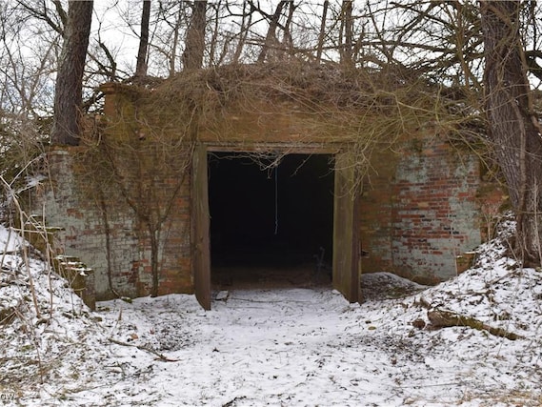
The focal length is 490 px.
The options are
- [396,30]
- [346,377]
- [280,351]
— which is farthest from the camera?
[396,30]

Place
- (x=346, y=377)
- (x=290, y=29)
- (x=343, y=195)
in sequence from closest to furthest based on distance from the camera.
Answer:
(x=346, y=377) → (x=343, y=195) → (x=290, y=29)

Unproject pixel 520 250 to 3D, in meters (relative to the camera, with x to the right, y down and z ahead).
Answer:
(3.07, 0.57, 6.05)

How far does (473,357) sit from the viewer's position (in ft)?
15.7

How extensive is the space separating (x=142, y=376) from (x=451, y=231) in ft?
19.7

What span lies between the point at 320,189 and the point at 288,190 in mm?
1214

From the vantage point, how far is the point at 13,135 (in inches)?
288

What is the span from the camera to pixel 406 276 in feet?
29.9

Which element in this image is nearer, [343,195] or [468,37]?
[468,37]

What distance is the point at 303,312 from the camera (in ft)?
25.5

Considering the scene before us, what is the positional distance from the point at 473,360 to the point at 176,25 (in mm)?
10381

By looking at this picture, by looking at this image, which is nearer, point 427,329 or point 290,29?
point 427,329

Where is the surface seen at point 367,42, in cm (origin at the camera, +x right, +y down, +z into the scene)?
(136, -228, 694)

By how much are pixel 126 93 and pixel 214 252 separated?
300 inches

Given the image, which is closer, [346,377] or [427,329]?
[346,377]

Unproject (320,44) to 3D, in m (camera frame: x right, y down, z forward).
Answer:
(0.76, -2.43, 7.48)

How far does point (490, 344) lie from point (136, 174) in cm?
575

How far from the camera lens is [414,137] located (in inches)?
352

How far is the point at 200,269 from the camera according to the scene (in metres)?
7.91

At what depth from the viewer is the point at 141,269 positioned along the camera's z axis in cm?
806

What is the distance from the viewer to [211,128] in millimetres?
8029

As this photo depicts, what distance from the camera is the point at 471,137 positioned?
8059mm

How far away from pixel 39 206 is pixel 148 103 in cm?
239
